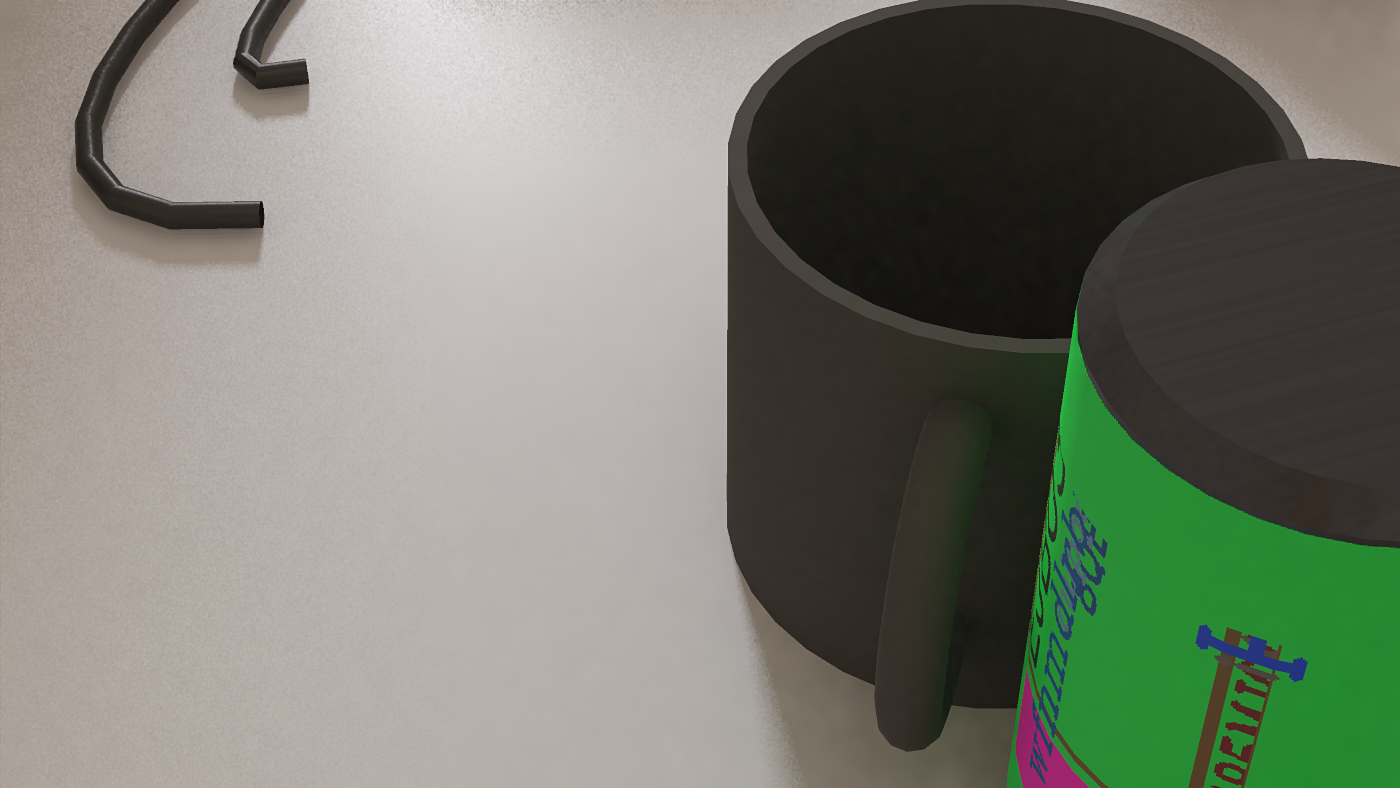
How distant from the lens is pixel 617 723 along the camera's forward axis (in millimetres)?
371

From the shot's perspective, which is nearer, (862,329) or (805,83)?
(862,329)

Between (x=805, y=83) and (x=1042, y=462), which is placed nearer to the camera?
(x=1042, y=462)

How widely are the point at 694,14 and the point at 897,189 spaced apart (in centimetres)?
13.2

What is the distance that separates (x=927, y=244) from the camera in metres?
0.416

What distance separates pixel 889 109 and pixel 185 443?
5.71 inches

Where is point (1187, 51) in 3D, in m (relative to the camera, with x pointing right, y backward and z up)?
(0.081, -0.370, 0.057)

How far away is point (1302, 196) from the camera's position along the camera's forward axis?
0.276m

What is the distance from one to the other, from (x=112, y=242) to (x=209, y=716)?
0.130 meters

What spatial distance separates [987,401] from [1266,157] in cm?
7.2

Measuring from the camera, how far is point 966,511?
12.30 inches

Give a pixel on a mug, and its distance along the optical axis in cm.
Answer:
(960, 230), 41.4 cm

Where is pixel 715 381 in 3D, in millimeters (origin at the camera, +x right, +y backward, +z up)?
(3, -430, 2)

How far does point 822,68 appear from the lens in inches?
14.77

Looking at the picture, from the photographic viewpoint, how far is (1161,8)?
521mm

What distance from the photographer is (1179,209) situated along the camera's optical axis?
0.900 ft

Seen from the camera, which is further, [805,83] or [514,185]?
[514,185]

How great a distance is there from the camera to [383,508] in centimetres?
40.7
